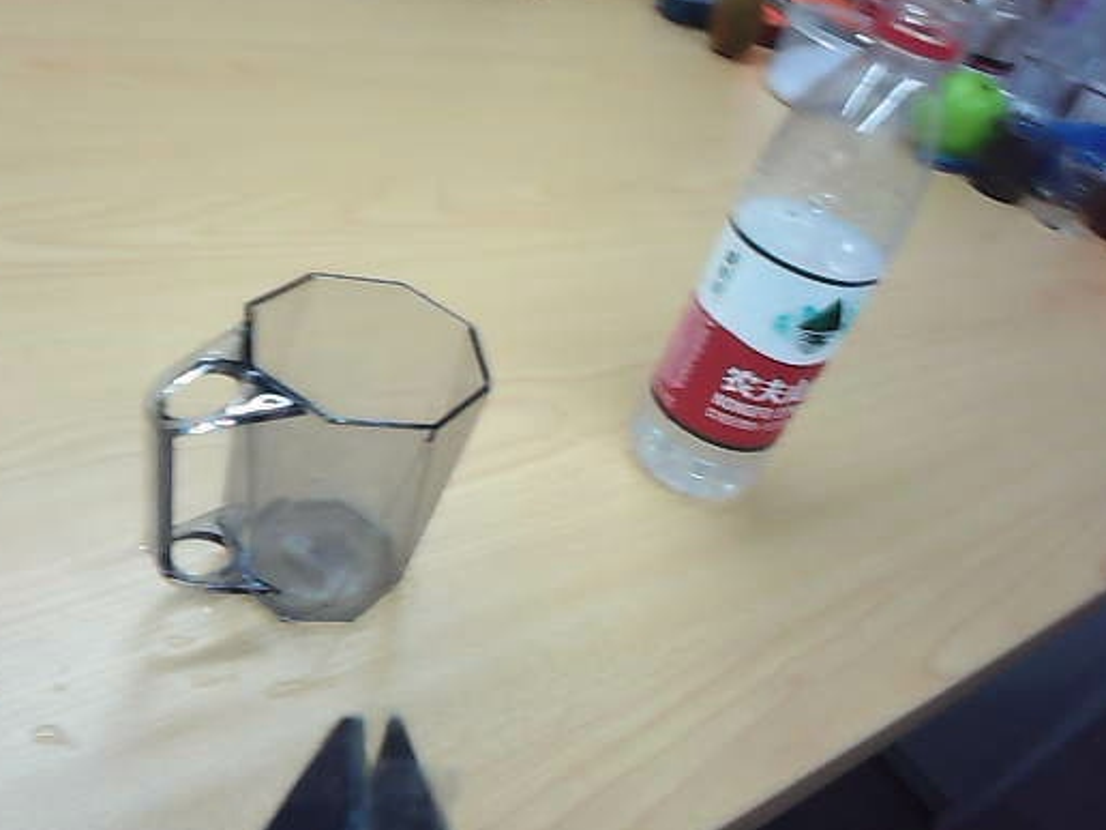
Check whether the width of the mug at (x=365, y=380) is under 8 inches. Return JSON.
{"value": true}
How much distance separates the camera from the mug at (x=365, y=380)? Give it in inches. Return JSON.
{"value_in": 13.9}
